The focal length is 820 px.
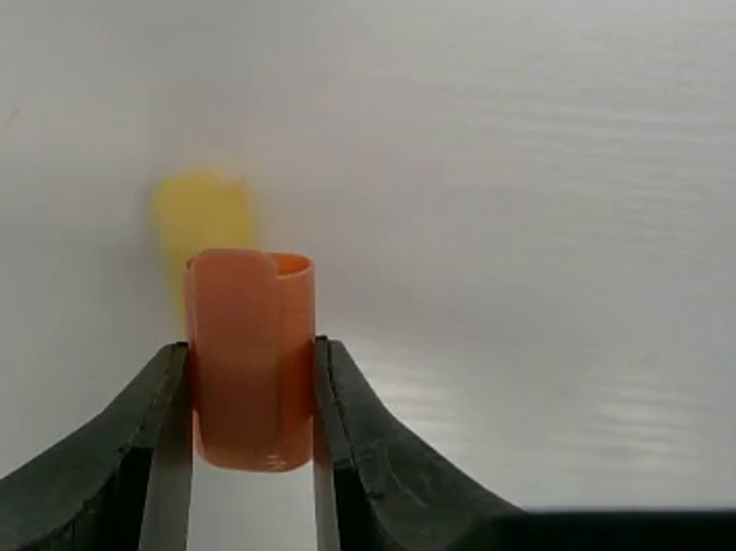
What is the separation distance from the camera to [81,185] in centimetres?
19.6

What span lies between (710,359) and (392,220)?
88 millimetres

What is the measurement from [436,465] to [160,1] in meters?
0.139

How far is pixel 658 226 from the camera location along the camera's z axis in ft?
0.674

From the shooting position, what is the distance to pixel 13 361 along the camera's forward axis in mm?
206

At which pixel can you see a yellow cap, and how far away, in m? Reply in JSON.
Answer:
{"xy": [200, 212], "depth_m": 0.183}

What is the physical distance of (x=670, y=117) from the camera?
199 millimetres

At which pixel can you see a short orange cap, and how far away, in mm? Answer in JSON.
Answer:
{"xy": [251, 373], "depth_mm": 133}

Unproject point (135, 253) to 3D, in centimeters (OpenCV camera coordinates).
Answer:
(-5.8, -0.5, 20.1)

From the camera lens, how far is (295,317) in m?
0.132

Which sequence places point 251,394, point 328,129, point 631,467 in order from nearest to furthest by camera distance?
point 251,394, point 328,129, point 631,467

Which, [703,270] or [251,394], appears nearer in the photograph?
[251,394]

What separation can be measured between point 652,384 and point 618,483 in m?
0.029

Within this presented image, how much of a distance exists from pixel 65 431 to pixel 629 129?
0.530 feet

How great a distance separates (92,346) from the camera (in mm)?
206

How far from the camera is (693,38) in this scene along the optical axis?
194 mm

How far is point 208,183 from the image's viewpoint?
0.184 meters

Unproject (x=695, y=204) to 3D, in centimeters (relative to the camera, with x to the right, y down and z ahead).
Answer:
(7.8, -1.7, 20.4)

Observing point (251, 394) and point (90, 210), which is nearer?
point (251, 394)
